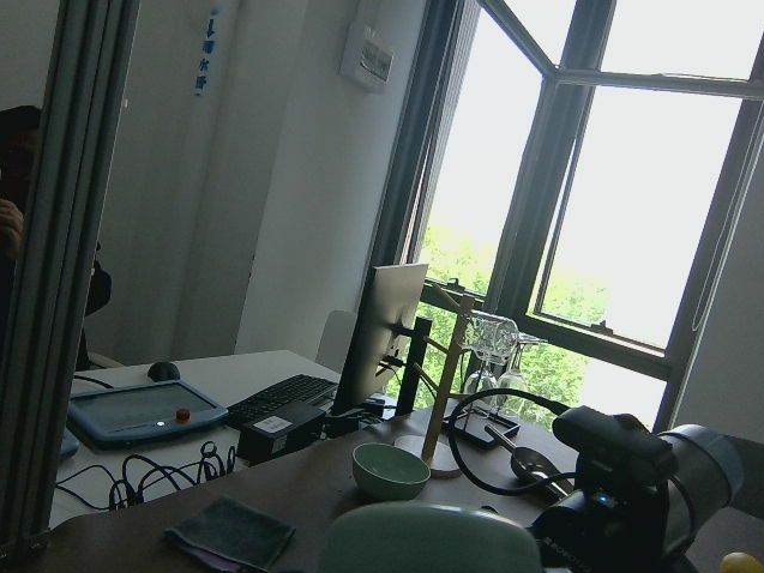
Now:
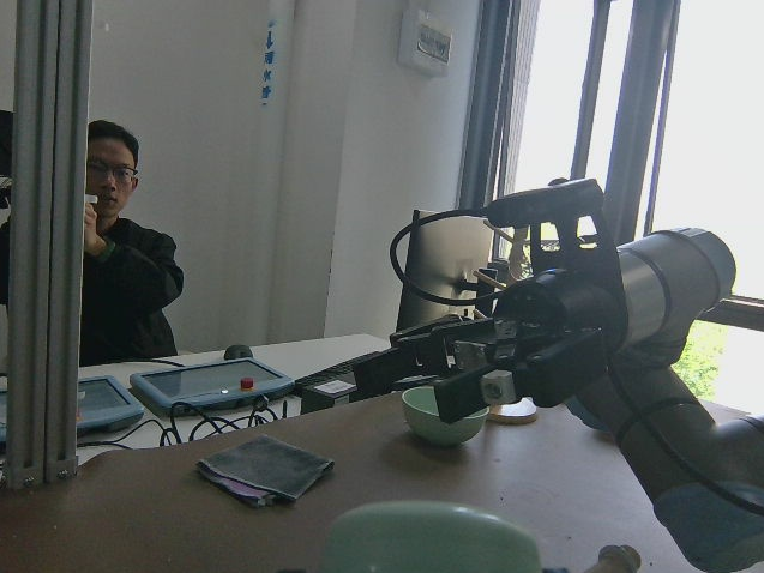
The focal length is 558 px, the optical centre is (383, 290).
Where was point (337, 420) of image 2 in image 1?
[288, 473]
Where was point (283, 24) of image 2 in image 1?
[226, 16]
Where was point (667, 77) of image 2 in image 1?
[582, 129]
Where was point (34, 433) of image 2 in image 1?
[12, 512]
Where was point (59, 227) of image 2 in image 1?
[61, 310]
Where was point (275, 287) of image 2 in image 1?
[189, 283]
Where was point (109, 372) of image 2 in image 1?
hidden
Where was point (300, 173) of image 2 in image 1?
[228, 171]
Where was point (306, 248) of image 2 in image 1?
[227, 249]
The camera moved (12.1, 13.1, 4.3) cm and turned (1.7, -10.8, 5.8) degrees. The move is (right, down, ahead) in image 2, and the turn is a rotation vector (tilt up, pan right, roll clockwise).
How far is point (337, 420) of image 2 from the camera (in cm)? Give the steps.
Same point in image 1: (288, 473)
Lens distortion: small
Without the rotation = (288, 473) rotated by (-1.7, 10.8, -5.8) degrees = (413, 493)
Shift in x = 413 - 337 = 76 px
Pixels from centre = 413 - 383 = 30 px
Depth = (focal length * move right - pixels from centre * move ahead) / shift = (558 * 12.1 - 30 * 4.3) / 76 = (6751.8 - 129) / 76 = 6622.8 / 76 = 87.1 cm
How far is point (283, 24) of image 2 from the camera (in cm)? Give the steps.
Same point in image 1: (226, 16)
Lens distortion: small
Without the rotation = (226, 16) rotated by (-1.7, 10.8, -5.8) degrees = (312, 57)
Shift in y = 57 - 24 = 33 px
Pixels from centre = 57 - 290 = -233 px
Depth = (focal length * move down - pixels from centre * move ahead) / shift = (558 * 13.1 - (-233) * 4.3) / 33 = (7309.8 - (-1001.9)) / 33 = 8311.7 / 33 = 251.9 cm
